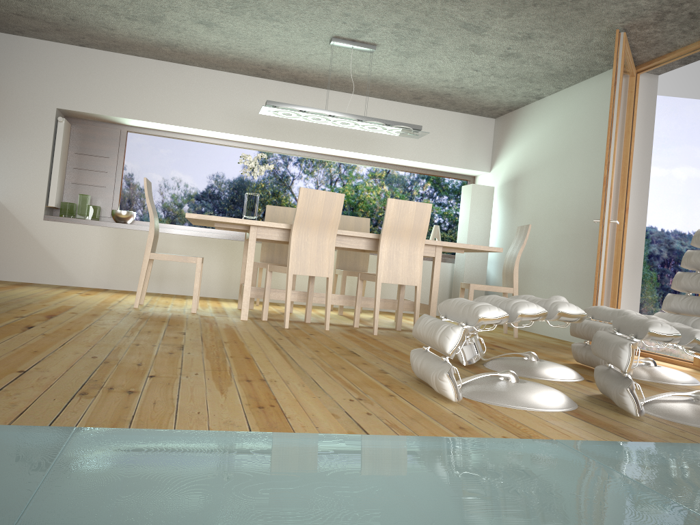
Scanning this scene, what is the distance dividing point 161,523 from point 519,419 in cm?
147

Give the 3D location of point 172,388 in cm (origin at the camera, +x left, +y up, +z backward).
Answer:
(62, -51, -213)

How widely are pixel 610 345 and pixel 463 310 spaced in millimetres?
632

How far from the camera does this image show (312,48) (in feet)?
18.3

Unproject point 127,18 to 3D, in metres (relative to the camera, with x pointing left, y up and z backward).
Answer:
(1.94, 1.98, -5.29)

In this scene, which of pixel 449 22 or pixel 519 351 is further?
pixel 449 22

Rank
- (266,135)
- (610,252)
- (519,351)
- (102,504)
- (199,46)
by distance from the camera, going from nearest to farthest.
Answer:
1. (102,504)
2. (519,351)
3. (610,252)
4. (199,46)
5. (266,135)

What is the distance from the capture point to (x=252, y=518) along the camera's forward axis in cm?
114

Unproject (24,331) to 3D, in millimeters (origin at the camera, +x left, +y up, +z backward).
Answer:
(1641, -439, -3060)

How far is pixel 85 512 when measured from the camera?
3.61 ft

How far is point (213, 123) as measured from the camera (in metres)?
6.54

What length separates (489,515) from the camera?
127 cm

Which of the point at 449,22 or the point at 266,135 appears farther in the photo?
the point at 266,135

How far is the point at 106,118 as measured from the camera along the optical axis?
642 cm

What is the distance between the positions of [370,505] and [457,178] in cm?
673

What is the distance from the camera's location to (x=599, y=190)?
5.34 m

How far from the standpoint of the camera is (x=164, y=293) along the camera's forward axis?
252 inches

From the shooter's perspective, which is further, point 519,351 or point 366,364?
point 519,351

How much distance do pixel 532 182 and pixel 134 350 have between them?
479 centimetres

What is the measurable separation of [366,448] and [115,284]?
524 centimetres

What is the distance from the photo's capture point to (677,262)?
702 inches

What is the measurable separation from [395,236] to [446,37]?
1.78 meters

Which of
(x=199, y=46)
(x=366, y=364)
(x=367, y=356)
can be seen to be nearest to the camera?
(x=366, y=364)
